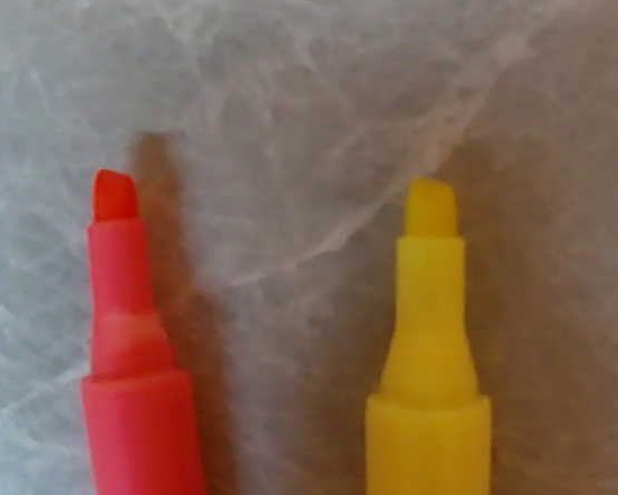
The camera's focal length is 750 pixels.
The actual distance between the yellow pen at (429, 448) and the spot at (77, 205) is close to 6cm.
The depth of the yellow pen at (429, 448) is 8cm.
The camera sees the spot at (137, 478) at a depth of 9cm.
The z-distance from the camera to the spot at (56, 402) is 10cm.
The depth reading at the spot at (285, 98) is 10cm.
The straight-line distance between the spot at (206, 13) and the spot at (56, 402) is 6cm.
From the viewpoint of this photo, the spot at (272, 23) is 10cm away.
